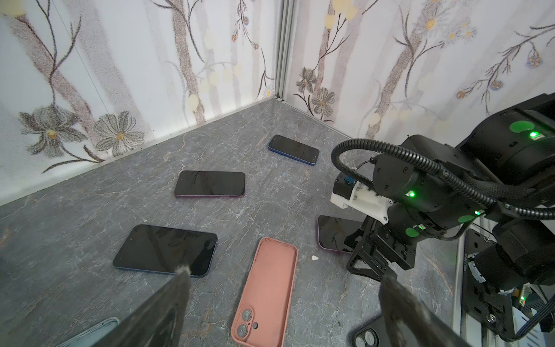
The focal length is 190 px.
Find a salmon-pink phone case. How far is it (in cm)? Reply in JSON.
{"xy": [259, 326], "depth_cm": 27.8}
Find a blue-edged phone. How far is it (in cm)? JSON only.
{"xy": [282, 145], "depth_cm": 57.3}
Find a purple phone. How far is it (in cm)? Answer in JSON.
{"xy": [197, 183], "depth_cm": 42.9}
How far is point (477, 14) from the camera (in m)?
0.446
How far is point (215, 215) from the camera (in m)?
0.393
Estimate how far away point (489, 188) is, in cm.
18.3
